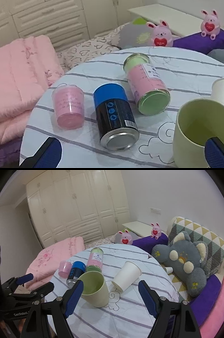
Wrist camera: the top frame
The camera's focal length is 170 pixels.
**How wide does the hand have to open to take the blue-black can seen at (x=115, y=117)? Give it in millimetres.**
roughly 62 mm

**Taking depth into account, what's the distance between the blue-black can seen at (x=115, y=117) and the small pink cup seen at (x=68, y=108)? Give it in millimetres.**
About 96 mm.

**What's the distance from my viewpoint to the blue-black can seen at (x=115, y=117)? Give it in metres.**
Somewhere near 0.266 m.

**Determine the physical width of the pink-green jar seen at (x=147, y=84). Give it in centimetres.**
I'd estimate 6.1 cm.

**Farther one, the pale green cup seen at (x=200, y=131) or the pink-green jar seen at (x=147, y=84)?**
The pink-green jar.

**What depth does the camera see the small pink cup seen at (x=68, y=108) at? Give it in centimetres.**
Roughly 30.1 cm from the viewpoint.

